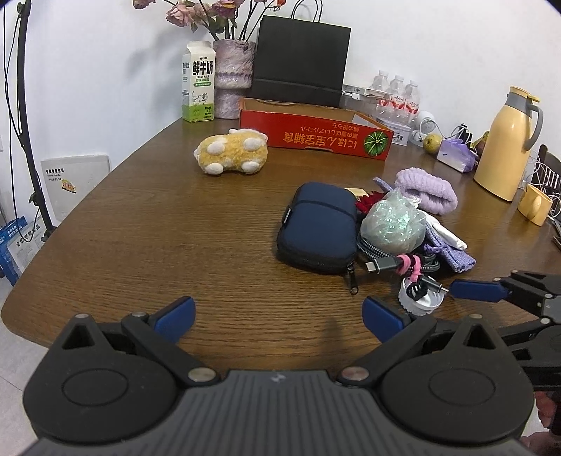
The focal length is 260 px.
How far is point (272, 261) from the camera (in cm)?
23.1
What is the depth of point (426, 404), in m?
0.043
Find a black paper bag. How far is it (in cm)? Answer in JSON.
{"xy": [301, 57], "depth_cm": 60.9}
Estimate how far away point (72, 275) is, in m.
0.180
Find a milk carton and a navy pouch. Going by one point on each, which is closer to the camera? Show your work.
Milk carton: pixel (199, 57), depth ≈ 54.8 cm
Navy pouch: pixel (316, 238), depth ≈ 22.4 cm
Compare the depths: 22.4 < 54.8
Answer: navy pouch
